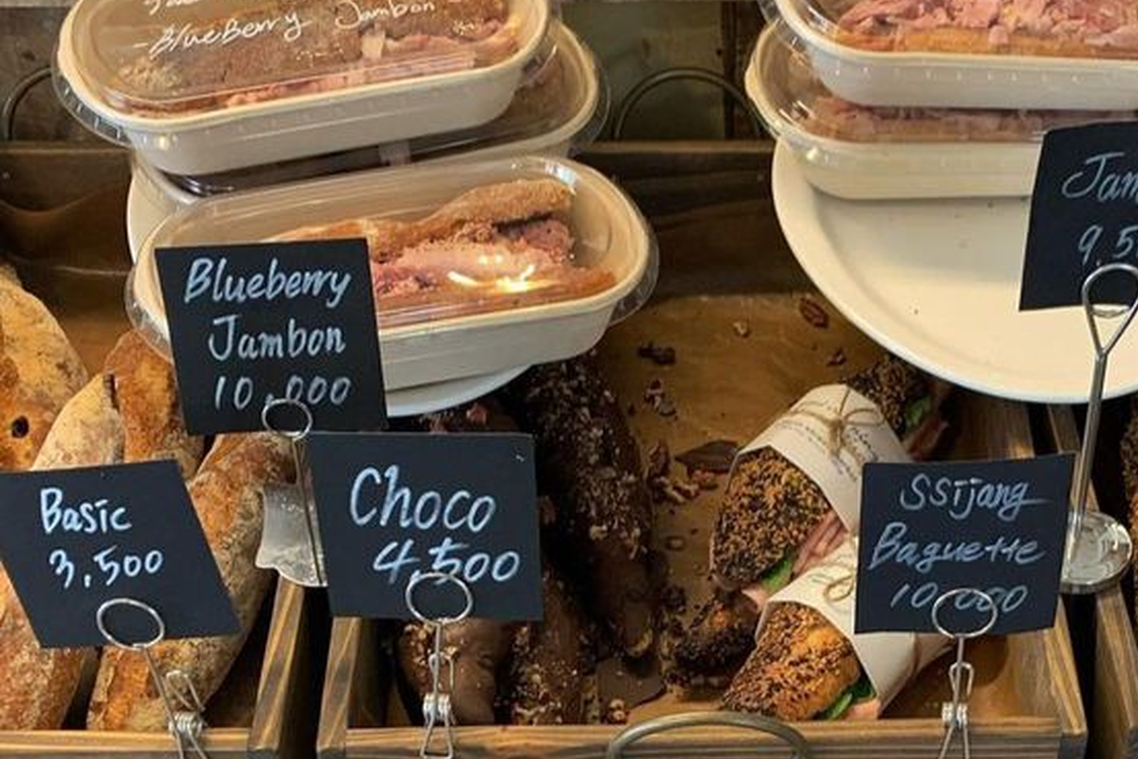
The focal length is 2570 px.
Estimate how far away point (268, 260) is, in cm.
99.6
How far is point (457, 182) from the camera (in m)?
1.18
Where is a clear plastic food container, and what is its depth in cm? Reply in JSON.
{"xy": [449, 260], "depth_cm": 112.6}
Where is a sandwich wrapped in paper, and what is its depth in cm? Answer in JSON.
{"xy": [801, 498], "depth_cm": 115.8}
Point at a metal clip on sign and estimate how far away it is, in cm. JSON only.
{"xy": [1083, 523], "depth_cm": 112.2}
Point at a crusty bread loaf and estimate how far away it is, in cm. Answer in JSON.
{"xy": [237, 568], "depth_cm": 110.9}
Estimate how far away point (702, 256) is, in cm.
133.9
